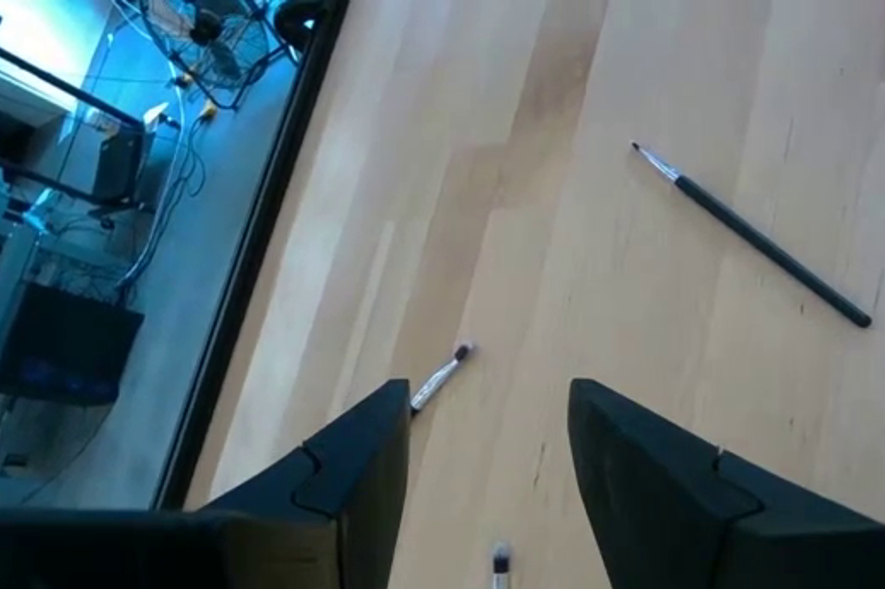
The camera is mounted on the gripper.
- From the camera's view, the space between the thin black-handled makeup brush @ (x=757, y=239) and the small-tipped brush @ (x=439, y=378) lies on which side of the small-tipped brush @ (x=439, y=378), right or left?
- right
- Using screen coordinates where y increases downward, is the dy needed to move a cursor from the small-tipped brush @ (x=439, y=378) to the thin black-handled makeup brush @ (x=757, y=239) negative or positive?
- negative
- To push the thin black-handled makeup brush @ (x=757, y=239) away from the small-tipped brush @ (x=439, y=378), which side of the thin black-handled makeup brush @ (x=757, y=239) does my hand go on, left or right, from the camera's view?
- left
